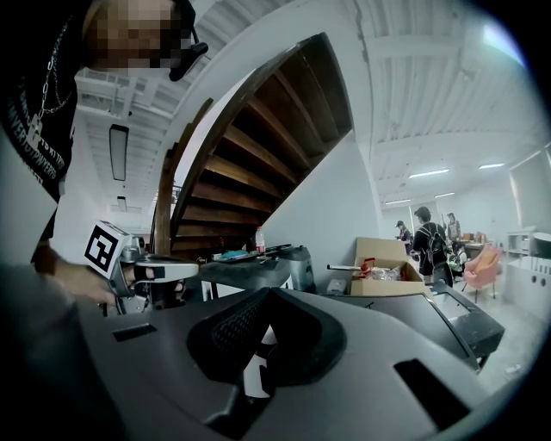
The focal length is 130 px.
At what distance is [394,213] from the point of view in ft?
14.73

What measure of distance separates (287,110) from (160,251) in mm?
1770

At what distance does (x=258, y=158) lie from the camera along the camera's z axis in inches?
43.14

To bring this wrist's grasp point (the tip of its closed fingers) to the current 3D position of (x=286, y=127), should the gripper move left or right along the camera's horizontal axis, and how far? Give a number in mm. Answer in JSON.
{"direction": "right", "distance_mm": 127}

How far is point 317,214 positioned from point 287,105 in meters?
1.24

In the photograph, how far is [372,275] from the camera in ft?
2.55

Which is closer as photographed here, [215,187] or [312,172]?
[215,187]

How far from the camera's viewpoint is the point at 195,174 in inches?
34.21

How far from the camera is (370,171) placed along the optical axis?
5.460 ft

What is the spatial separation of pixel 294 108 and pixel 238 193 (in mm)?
1005

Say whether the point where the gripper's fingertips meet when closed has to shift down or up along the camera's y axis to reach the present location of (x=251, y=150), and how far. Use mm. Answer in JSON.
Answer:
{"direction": "up", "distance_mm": 659}

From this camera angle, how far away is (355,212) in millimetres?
1421

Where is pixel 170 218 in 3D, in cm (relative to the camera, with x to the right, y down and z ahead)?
(-109.9, -4.5, 116.2)

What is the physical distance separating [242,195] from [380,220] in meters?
1.88

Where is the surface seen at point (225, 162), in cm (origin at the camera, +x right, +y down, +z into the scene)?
(-41.8, -51.8, 101.8)

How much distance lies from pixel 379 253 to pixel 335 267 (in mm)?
718

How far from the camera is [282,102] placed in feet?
2.68

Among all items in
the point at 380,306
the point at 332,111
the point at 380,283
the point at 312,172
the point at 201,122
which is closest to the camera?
the point at 380,306

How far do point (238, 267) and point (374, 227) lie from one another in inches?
60.48

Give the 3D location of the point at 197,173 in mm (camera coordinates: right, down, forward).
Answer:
(-575, -370, 864)

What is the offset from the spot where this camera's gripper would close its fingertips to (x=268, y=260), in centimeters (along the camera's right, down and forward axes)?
(-2.6, 16.8, 63.1)

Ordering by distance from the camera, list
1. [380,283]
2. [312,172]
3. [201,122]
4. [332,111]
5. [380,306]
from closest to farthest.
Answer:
[380,306]
[380,283]
[201,122]
[332,111]
[312,172]

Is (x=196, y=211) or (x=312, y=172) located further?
(x=312, y=172)

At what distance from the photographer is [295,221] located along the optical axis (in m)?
1.78

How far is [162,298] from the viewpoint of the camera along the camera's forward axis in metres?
0.19

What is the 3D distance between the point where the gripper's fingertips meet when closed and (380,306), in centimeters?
67.9

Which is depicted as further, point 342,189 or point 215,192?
point 342,189
